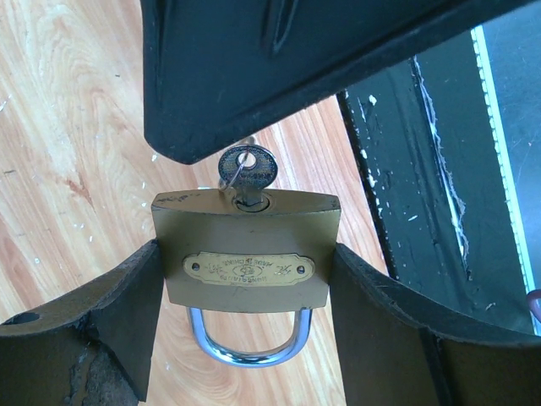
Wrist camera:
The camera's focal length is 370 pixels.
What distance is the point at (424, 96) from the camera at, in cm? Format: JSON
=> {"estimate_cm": 30.2}
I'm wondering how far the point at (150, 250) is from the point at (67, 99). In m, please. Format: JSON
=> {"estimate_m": 0.176}
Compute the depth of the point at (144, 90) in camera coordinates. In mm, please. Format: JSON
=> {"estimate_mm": 75}
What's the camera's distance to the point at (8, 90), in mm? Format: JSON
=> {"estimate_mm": 234}
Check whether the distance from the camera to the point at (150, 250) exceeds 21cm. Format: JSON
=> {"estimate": false}
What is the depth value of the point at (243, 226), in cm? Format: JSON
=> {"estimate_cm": 12.6}
